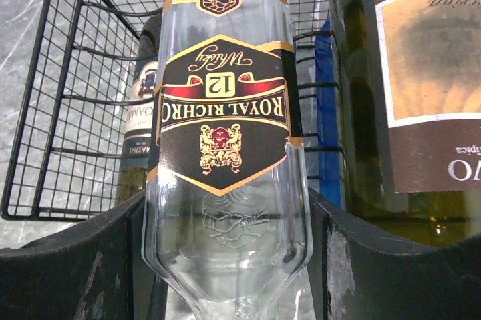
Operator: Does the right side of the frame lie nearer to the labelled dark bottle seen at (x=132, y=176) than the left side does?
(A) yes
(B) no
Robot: B
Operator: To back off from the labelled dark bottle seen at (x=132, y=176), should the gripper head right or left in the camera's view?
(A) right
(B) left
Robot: A
